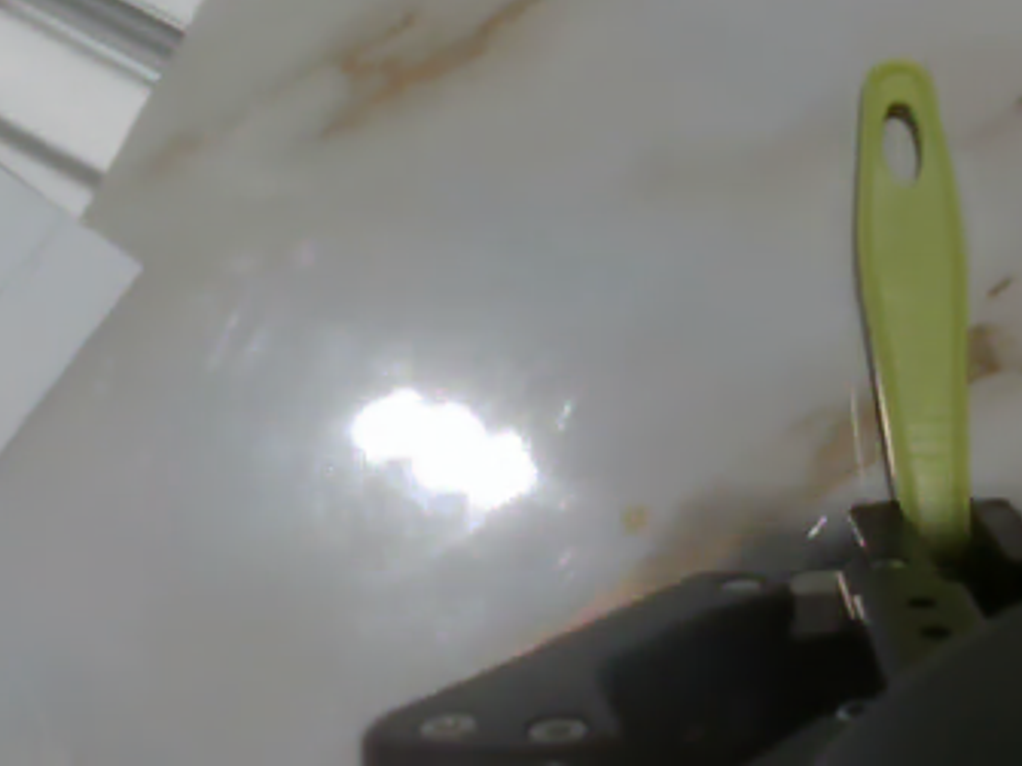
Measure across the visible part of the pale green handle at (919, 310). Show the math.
True span ≈ 1.5 cm
Opposite edges: (866, 314), (966, 308)
Span in the image = √((966 − 866)² + (314 − 308)²) = 100 px
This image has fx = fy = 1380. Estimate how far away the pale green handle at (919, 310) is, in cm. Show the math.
Depth = focal length × true span ÷ span in the image = 1380 × 1.5 ÷ 100 = 20.7 cm
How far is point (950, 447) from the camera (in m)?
0.20
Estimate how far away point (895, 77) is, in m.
0.23
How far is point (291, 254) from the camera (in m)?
0.22
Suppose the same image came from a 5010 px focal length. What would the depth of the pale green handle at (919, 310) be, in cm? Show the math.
Depth = focal length × true span ÷ span in the image = 5010 × 1.5 ÷ 100 = 75.2 cm
